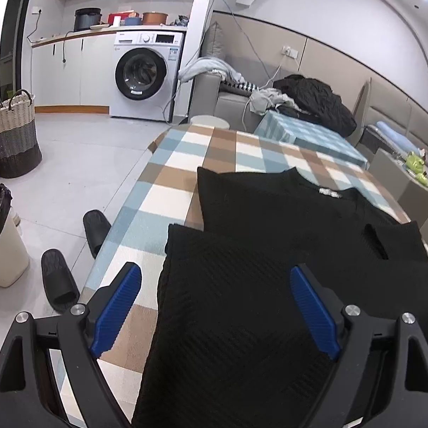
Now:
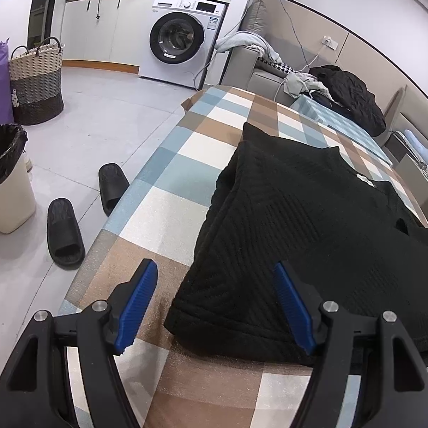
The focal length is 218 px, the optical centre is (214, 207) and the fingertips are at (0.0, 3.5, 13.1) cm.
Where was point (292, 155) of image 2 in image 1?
[244, 191]
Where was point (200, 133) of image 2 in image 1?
[159, 185]
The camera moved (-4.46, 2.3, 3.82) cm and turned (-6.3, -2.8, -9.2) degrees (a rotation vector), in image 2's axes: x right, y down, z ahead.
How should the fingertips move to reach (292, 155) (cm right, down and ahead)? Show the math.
Match in image 1: (244, 191)
Lens distortion: too large to triangulate
Depth by eye ~ 32.3 cm
Right of the camera ~ 12.3 cm
Down from the camera ~ -8.3 cm
Offset = (right, down, depth) - fingertips = (12.3, -8.3, 32.3) - (0.0, 3.5, 13.1) = (12.3, -11.8, 19.2) cm
Between the fingers? no
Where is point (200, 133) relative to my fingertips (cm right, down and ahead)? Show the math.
Match in image 1: (159, 185)
Lens distortion: small
Without the rotation = (159, 185) rotated by (6.3, 2.8, 9.2) degrees = (175, 153)
Parallax in x = 175 - 200 = -25 px
Pixels from centre = 175 - 214 = -39 px
Depth = (focal length * move right - pixels from centre * move ahead) / parallax = (218 * (-4.46) - (-39) * 3.82) / (-25) = (-972.28 - (-148.98)) / (-25) = -823.3 / (-25) = 32.9 cm
Right of the camera ~ -2.2 cm
Down from the camera ~ -11.7 cm
Offset = (right, down, depth) - fingertips = (-2.2, -11.7, 32.9) - (0.0, 3.5, 13.1) = (-2.2, -15.2, 19.8) cm
Between the fingers? no
